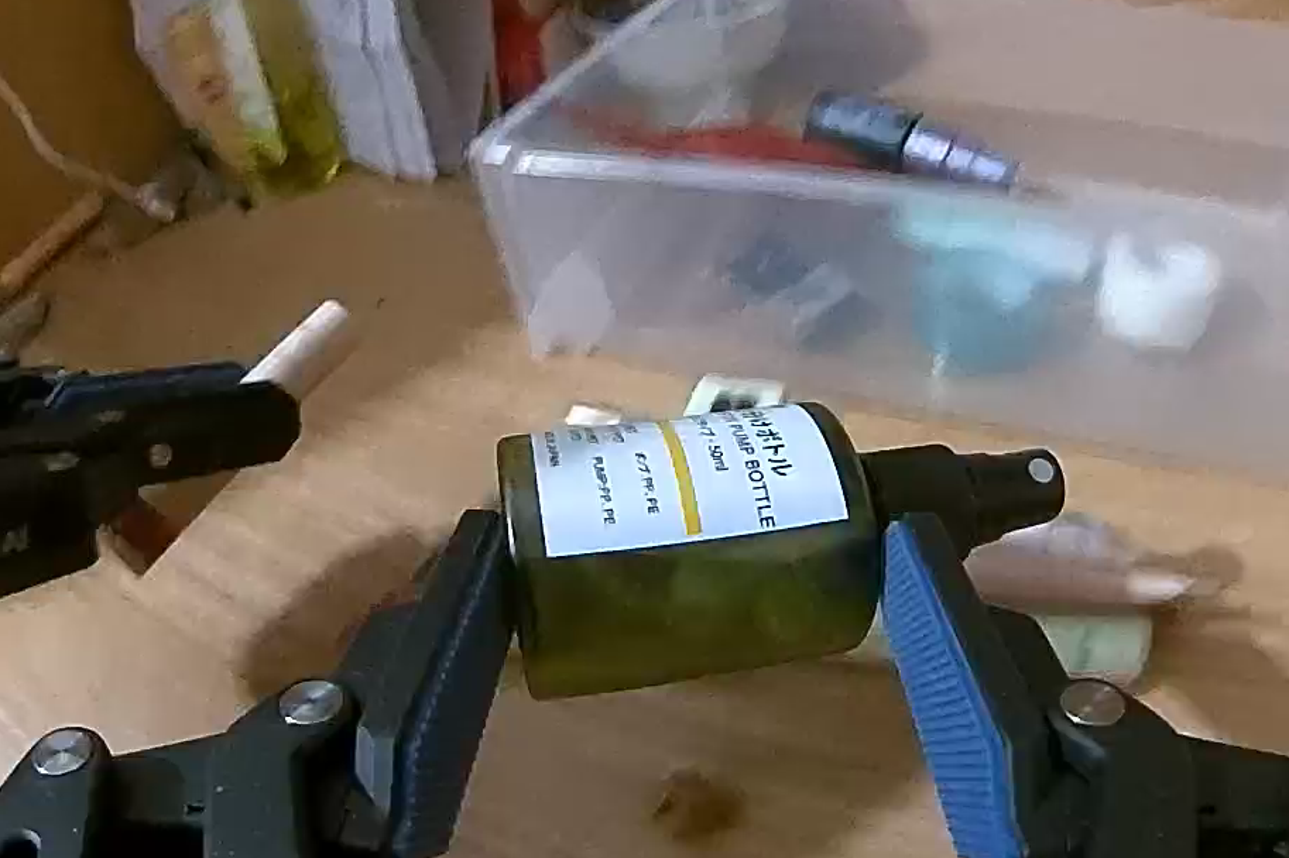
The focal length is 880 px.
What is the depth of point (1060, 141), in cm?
32.5
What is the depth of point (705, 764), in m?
0.17
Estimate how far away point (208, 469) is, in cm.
16.6
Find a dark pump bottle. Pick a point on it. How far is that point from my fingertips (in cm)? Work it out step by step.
Where the fingertips would meet: pixel (699, 561), depth ≈ 12.9 cm
Dark pump bottle: pixel (705, 545), depth ≈ 10.9 cm
Forward = object depth - fingertip depth = 10.9 - 12.9 = -2.0 cm
Right of the fingertips ≈ 0.1 cm
Down from the fingertips ≈ -0.8 cm
Distance = √(forward² + right² + down²) = √((-2.0)² + 0.1² + (-0.8)²) = 2.2 cm
